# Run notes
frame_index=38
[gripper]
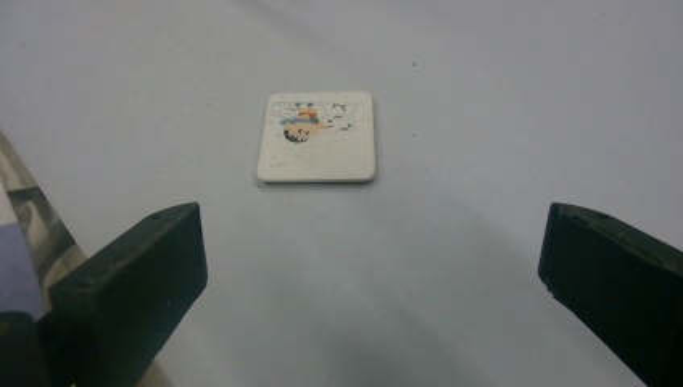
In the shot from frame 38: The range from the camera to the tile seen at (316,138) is 18.0 cm.
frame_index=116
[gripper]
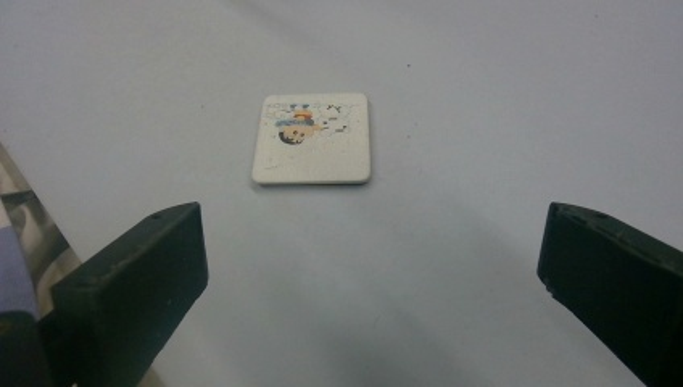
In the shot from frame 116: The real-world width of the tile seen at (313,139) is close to 5.8 cm.
